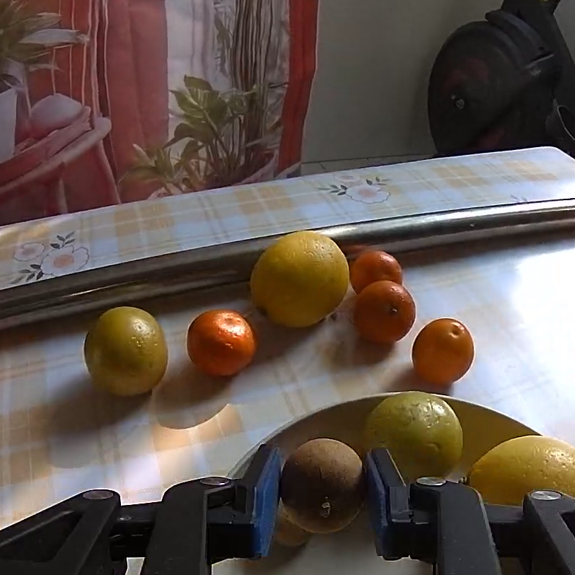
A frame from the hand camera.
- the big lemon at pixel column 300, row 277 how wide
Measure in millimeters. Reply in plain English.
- Something like 60 mm.
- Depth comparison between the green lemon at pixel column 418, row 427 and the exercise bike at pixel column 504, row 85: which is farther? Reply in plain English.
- The exercise bike is the more distant one.
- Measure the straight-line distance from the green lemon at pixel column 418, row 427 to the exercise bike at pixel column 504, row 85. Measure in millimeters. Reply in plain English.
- 1156 mm or so.
